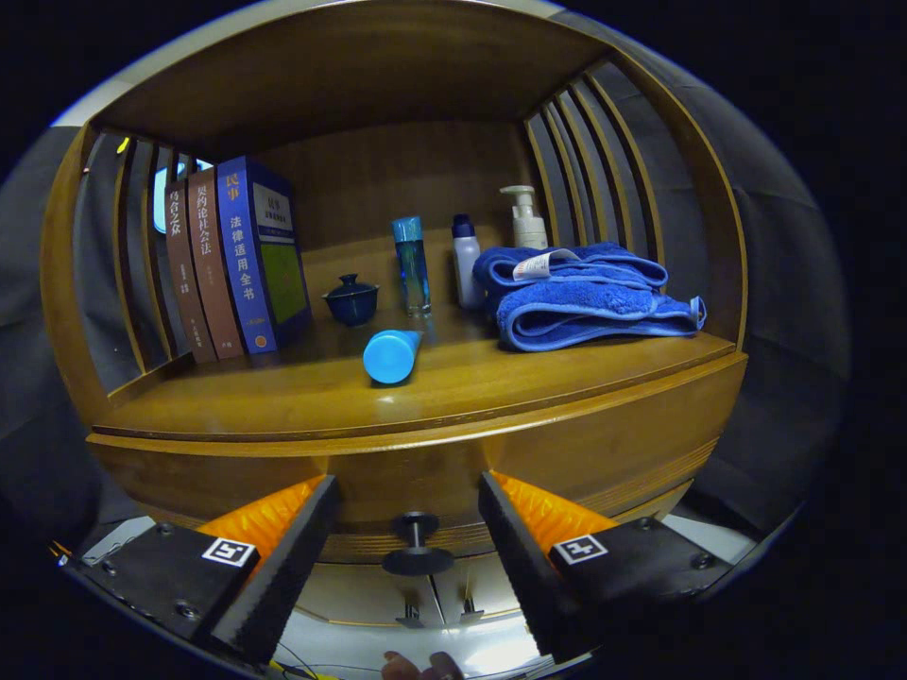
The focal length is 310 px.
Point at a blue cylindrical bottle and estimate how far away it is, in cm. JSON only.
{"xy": [393, 354], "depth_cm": 18.1}
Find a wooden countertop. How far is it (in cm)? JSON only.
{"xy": [288, 397], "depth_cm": 19.0}
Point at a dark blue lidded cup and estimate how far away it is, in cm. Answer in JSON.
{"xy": [351, 299], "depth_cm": 35.2}
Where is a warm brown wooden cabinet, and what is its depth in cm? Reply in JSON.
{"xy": [402, 463], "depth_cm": 12.9}
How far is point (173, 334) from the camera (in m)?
0.288
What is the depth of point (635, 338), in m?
0.189
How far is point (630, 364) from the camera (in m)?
0.154
